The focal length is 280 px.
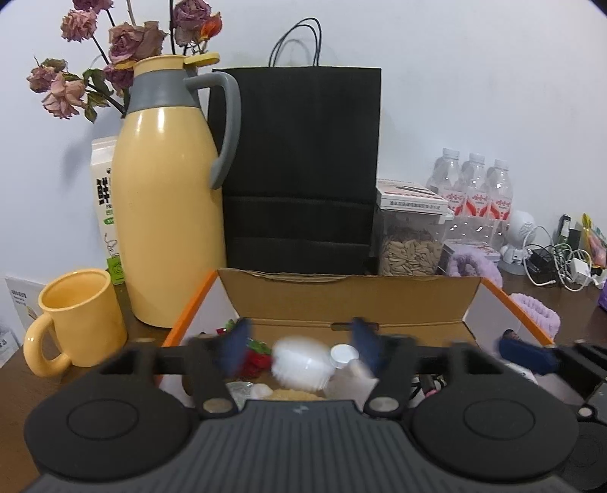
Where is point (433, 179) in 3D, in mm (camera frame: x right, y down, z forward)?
(247, -138, 478)

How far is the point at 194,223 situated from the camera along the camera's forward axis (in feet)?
0.922

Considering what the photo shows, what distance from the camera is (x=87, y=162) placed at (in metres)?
0.486

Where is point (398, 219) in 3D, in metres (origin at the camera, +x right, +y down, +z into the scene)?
(0.138, -0.048, 0.384)

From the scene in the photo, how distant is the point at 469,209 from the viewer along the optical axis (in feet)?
1.493

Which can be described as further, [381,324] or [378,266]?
[378,266]

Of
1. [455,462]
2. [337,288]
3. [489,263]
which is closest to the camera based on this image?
[455,462]

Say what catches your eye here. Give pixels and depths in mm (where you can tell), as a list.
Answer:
- seed container (410,243): 402 mm
- black paper bag (300,167): 388 mm
- yellow thermos jug (167,197): 256 mm
- white cup-shaped lid (300,364)
- yellow mug (76,322): 202 mm

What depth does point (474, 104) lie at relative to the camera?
42.4 centimetres

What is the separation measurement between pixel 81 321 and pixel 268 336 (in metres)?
0.202

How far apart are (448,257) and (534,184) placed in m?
0.367

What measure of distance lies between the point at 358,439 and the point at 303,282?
0.837 feet

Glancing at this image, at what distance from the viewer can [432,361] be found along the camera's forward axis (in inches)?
3.44

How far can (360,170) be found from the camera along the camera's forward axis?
37.6cm

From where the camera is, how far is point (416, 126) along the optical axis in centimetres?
45.3

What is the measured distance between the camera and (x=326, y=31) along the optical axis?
0.392 metres

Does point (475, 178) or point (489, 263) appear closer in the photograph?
point (489, 263)

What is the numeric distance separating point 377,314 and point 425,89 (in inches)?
16.26
